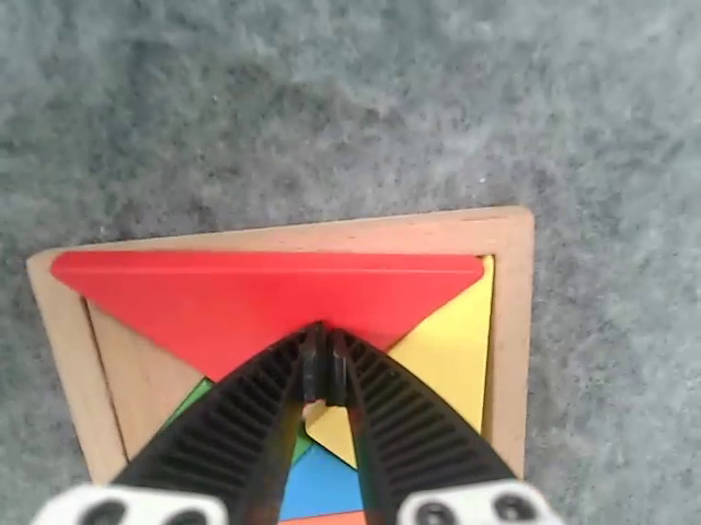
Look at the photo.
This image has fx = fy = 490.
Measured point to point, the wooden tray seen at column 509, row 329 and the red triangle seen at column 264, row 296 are 6.4 centimetres apart.
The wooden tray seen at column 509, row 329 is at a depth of 13.0 centimetres.
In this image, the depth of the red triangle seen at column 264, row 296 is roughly 12.0 centimetres.
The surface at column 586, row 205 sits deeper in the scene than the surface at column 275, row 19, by 2.1 centimetres.
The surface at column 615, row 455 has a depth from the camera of 16.0 centimetres.
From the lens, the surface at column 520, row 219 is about 12.0 centimetres away.
